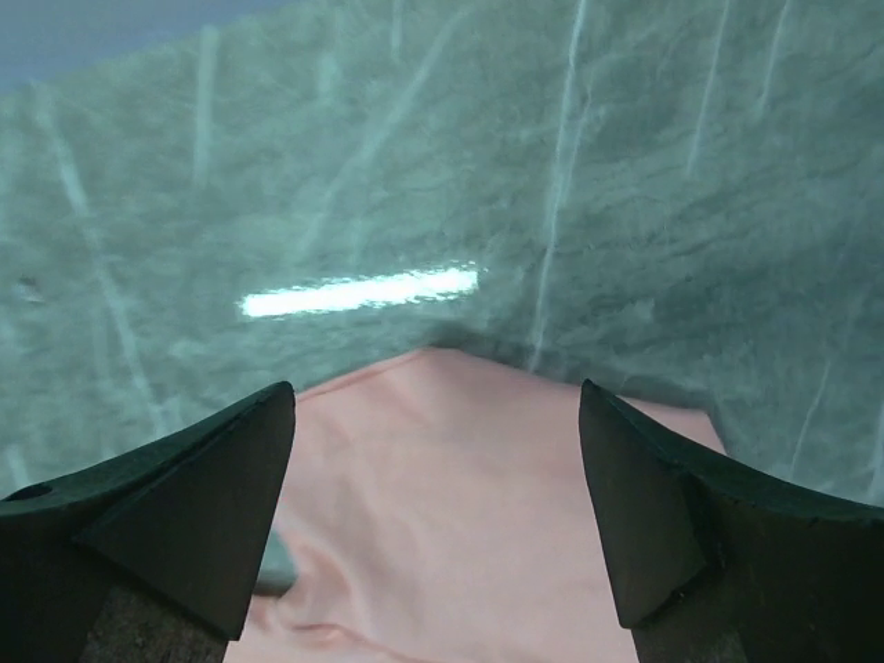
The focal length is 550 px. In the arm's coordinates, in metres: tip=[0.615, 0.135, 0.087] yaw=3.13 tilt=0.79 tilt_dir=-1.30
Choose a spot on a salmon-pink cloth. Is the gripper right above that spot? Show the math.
Salmon-pink cloth: at (437, 524)
Going straight down, the gripper lands at: (483, 358)
Offset right in the image ≈ -0.019 m
Offset up in the image ≈ -0.070 m
Image right, in the arm's axes = (cos(yaw), sin(yaw)) = (cos(3.13), sin(3.13)) = (-1.000, 0.012)
Image up, in the arm's axes = (-sin(yaw), cos(yaw)) = (-0.012, -1.000)
Move = offset right · image right + offset up · image up = -0.019 · (-1.000, 0.012) + (-0.070) · (-0.012, -1.000) = (0.020, 0.070) m
New position = tip + move = (0.615, 0.135) + (0.020, 0.070) = (0.635, 0.205) m
Length of the move = √(0.020² + 0.070²) = 0.073 m
Lined up (within 0.02 m)? 0.073 ≥ 0.02, so no
